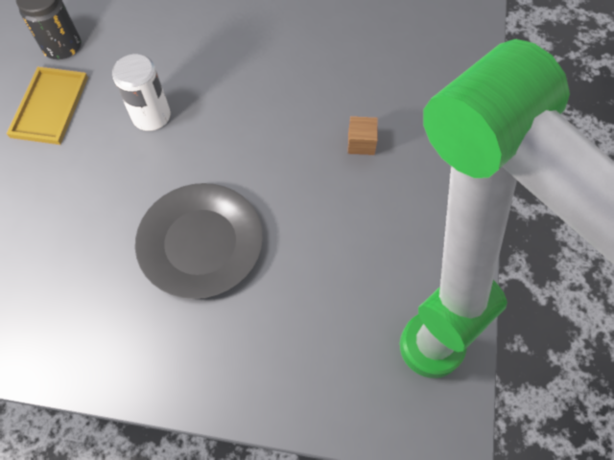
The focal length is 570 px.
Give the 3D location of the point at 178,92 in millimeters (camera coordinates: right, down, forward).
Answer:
(-229, -246, 1020)

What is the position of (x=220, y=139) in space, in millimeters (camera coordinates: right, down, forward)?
(-148, -155, 977)

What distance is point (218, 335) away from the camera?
829 millimetres

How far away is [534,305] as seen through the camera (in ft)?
5.038

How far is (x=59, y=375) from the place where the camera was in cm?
80.4

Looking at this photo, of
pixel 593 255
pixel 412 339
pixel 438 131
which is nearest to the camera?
pixel 438 131

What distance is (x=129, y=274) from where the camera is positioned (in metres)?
0.870

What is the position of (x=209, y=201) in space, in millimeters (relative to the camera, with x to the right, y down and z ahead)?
(-156, -45, 914)

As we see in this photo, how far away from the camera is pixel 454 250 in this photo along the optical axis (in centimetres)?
52.8

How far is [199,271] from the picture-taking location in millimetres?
868

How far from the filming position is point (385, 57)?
105.6 centimetres

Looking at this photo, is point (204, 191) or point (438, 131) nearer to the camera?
point (438, 131)

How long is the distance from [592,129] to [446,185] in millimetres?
1099

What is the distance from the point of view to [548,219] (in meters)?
1.646

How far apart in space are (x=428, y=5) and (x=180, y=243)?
670 millimetres

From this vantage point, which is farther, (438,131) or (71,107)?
(71,107)

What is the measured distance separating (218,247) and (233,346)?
157 millimetres

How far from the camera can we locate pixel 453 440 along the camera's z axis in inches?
30.22

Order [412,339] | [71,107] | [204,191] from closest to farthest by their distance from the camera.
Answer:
1. [412,339]
2. [204,191]
3. [71,107]

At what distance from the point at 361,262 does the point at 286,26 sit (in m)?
0.501

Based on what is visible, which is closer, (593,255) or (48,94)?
(48,94)

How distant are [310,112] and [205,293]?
1.226ft

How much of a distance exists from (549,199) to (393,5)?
0.826 m
